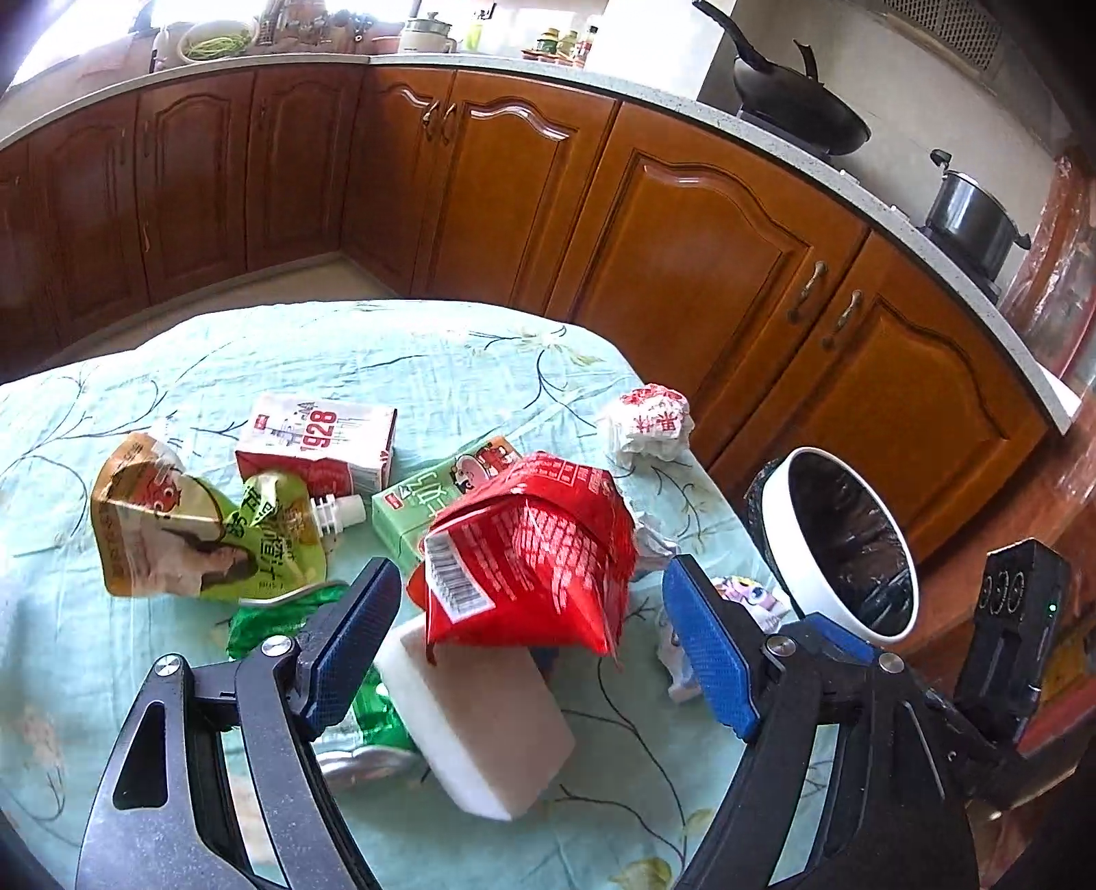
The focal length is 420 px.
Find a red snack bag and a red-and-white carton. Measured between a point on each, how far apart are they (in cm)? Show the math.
Red snack bag: pixel (528, 555), depth: about 11.4 cm
Red-and-white carton: pixel (314, 437), depth: about 19.8 cm
Difference in the image plane: about 11.5 cm
Depth difference = 19.8 - 11.4 = 8.4 cm
Distance = sqrt(difference in the image plane^2 + depth difference^2) = sqrt(11.5^2 + 8.4^2) = 14.2 cm
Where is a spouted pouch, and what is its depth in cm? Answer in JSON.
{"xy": [199, 532], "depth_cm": 14.2}
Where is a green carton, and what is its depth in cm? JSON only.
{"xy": [425, 506], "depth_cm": 19.0}
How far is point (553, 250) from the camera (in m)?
0.76
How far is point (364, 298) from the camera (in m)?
1.16
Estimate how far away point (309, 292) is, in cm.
112.4
